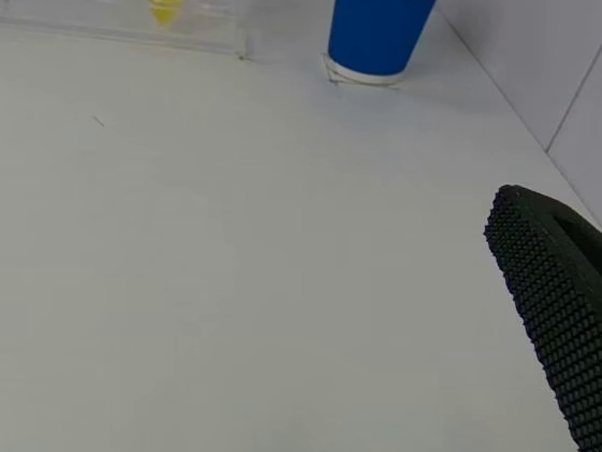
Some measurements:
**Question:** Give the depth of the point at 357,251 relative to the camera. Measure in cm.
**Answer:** 36.4

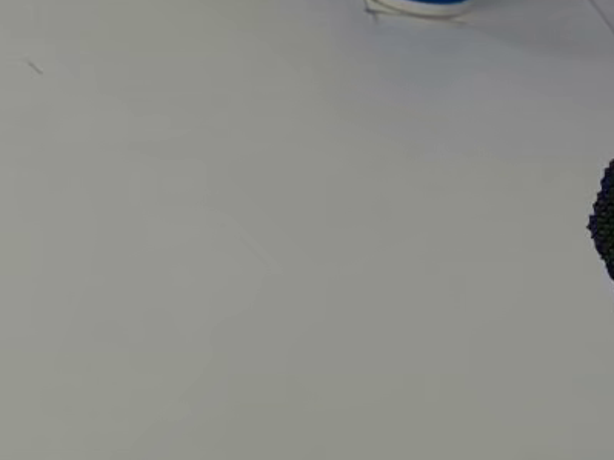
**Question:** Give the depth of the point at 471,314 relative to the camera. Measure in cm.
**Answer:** 34.7

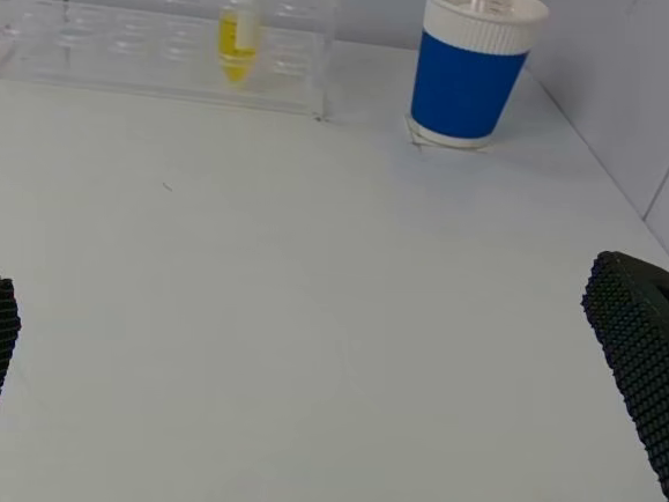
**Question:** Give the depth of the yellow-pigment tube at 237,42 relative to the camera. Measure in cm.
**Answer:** 51.1

